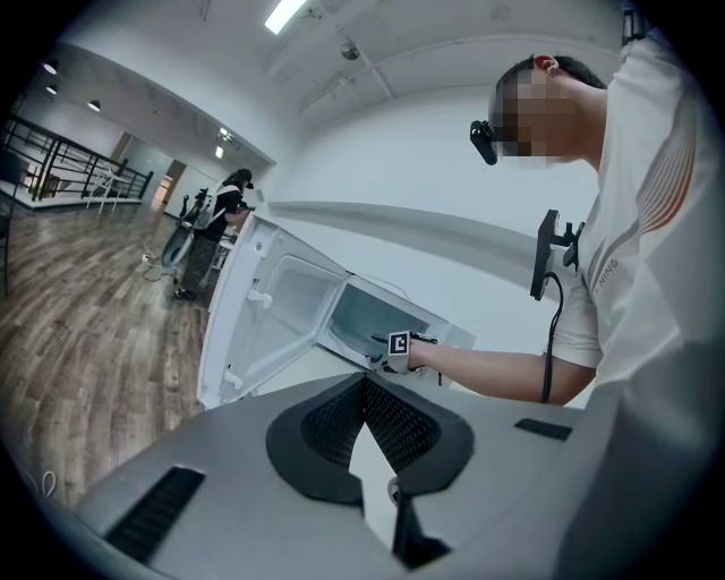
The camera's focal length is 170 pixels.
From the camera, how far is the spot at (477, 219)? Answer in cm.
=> The camera is 65.0 cm from the spot at (477, 219).
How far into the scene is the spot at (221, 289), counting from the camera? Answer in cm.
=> Estimated at 14.4 cm.
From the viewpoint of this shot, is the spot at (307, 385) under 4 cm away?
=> no
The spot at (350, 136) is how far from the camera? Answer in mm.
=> It's about 1542 mm away.
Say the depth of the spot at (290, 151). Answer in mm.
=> Close to 2313 mm.
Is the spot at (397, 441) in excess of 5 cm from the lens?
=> yes
